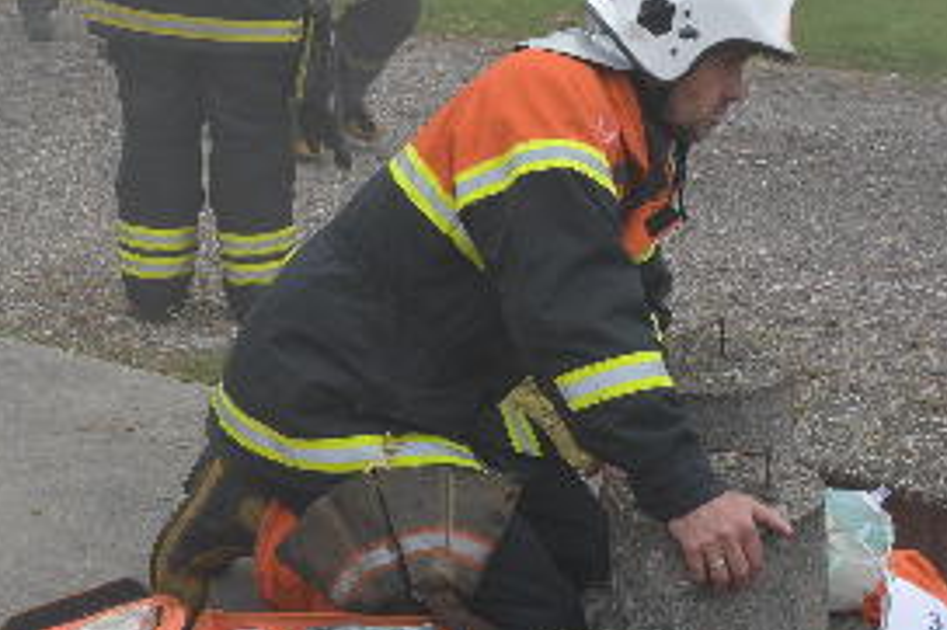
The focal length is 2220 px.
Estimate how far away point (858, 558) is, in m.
3.560
